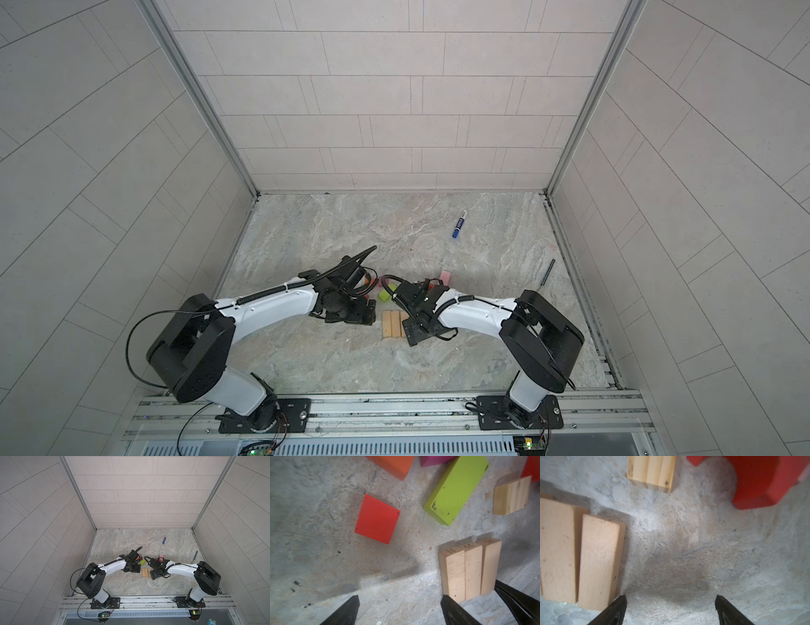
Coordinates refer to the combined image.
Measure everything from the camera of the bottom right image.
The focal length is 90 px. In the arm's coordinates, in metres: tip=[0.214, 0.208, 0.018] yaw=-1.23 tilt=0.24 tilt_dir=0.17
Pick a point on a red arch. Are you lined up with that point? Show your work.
Red arch: pixel (766, 480)
Where the gripper would land: (668, 595)
Error right in the image ≈ 0.056 m
Error up in the image ≈ 0.093 m
Image right, in the arm's axes = (cos(yaw), sin(yaw)) = (cos(-1.23), sin(-1.23)) = (0.334, -0.942)
Image up, in the arm's axes = (-sin(yaw), cos(yaw)) = (0.942, 0.334)
Move = error right * image right + error up * image up = 0.056 * (0.334, -0.942) + 0.093 * (0.942, 0.334) = (0.106, -0.022) m
New position = tip + move = (0.214, 0.208) + (0.106, -0.022) = (0.320, 0.186) m
Distance to move = sqrt(0.106^2 + (-0.022)^2) = 0.108 m
Lined up (within 0.02 m)? 0.108 >= 0.02, so no
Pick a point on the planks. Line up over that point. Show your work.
Planks: pixel (598, 558)
Where the gripper would land: (668, 595)
Error right in the image ≈ -0.054 m
Error up in the image ≈ 0.047 m
Image right, in the arm's axes = (cos(yaw), sin(yaw)) = (cos(-1.23), sin(-1.23)) = (0.334, -0.942)
Image up, in the arm's axes = (-sin(yaw), cos(yaw)) = (0.942, 0.334)
Move = error right * image right + error up * image up = -0.054 * (0.334, -0.942) + 0.047 * (0.942, 0.334) = (0.026, 0.067) m
New position = tip + move = (0.214, 0.208) + (0.026, 0.067) = (0.240, 0.275) m
Distance to move = sqrt(0.026^2 + 0.067^2) = 0.072 m
Lined up to begin with (within 0.02 m)? 0.072 >= 0.02, so no
